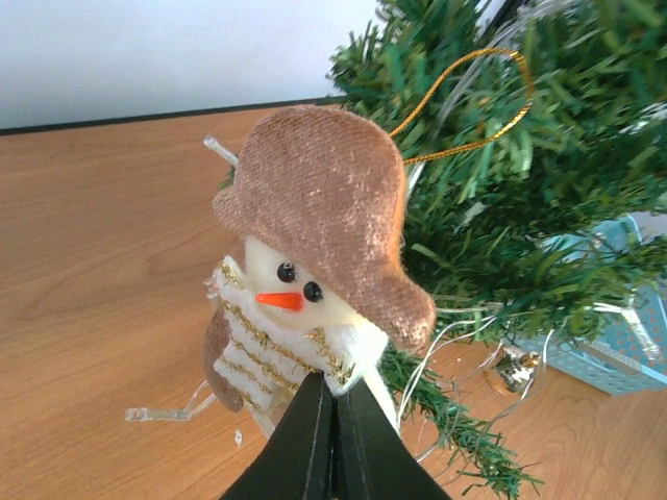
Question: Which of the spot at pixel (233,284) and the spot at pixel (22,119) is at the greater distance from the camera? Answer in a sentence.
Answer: Between the spot at pixel (22,119) and the spot at pixel (233,284), the one that lies farther from the camera is the spot at pixel (22,119).

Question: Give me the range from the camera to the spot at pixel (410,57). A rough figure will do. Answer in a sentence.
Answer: From the lens, the spot at pixel (410,57) is about 12 centimeters away.

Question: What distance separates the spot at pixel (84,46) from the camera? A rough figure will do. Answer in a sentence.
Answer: The spot at pixel (84,46) is at a depth of 42 centimeters.

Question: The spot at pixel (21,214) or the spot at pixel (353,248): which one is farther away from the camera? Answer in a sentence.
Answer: When the spot at pixel (21,214) and the spot at pixel (353,248) are compared by camera distance, the farther is the spot at pixel (21,214).

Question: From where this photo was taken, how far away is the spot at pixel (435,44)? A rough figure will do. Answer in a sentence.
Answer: The spot at pixel (435,44) appears at a camera distance of 13 centimeters.

